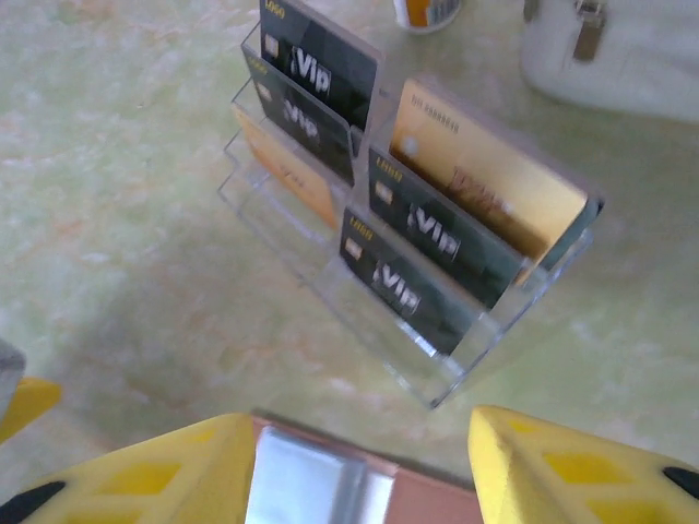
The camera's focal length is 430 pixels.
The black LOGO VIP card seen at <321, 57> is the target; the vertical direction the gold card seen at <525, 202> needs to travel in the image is up.
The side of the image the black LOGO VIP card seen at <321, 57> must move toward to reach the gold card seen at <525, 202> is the right.
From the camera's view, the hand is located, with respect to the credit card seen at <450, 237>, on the left.
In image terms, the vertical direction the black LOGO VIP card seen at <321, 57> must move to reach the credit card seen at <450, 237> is down.
